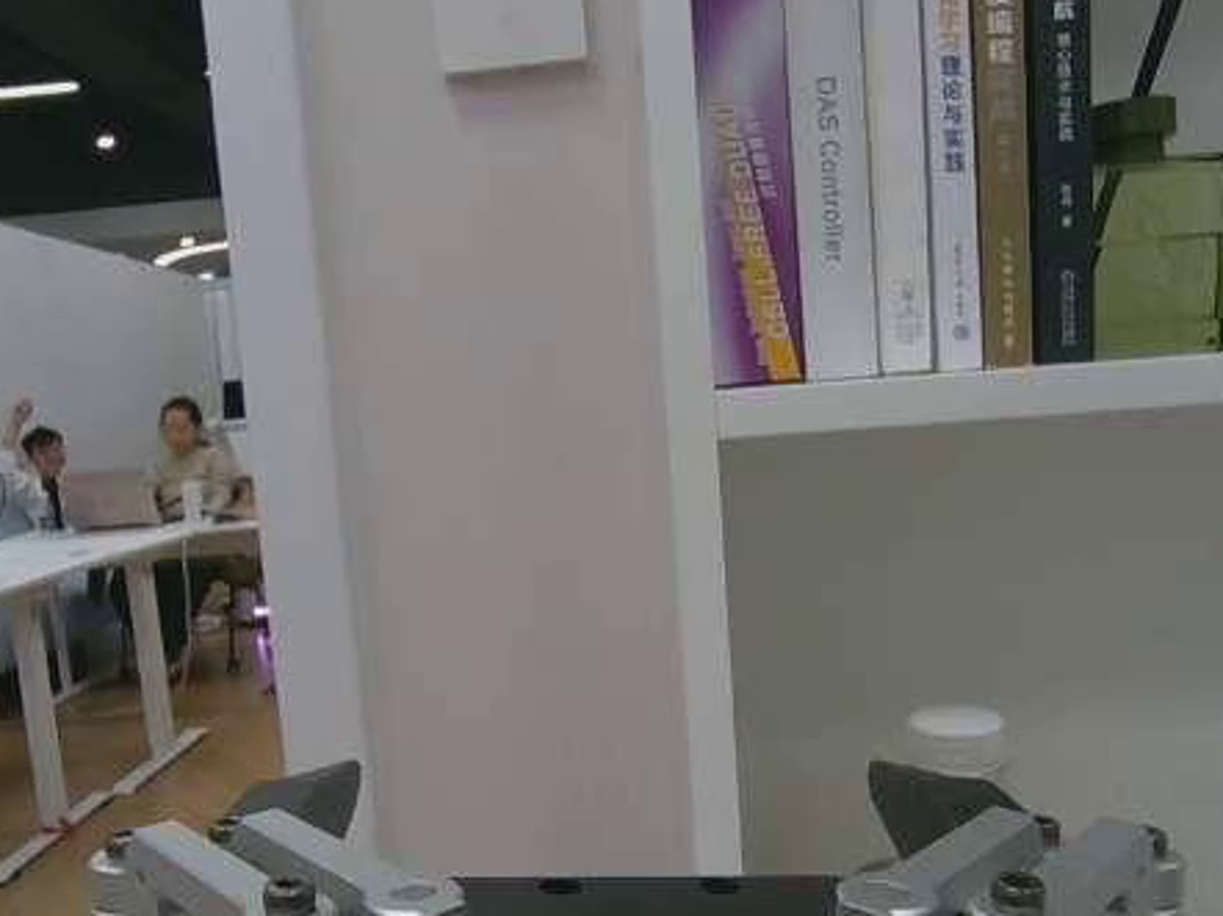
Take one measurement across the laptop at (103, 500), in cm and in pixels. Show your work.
True size: about 33.0 cm
Endpoints: (62, 500), (153, 500)
Size in the image = 153 - 62 = 91 px
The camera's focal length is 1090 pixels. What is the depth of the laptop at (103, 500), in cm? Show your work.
Distance = focal length * true size / size in the image = 1090 * 33.0 / 91 = 395.3 cm
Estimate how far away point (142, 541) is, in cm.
352.1
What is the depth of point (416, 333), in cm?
65.8
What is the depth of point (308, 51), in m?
0.64
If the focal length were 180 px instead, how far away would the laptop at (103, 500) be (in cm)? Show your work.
Distance = focal length * true size / size in the image = 180 * 33.0 / 91 = 65.3 cm
